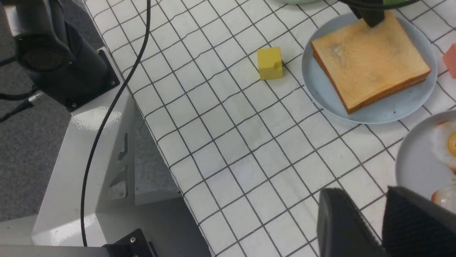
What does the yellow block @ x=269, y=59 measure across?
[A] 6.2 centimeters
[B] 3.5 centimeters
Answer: [B] 3.5 centimeters
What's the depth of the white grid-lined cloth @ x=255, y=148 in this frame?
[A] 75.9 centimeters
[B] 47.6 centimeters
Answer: [B] 47.6 centimeters
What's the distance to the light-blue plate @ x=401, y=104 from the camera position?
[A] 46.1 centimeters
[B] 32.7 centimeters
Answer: [A] 46.1 centimeters
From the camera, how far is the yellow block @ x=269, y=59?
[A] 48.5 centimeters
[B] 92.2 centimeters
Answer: [A] 48.5 centimeters
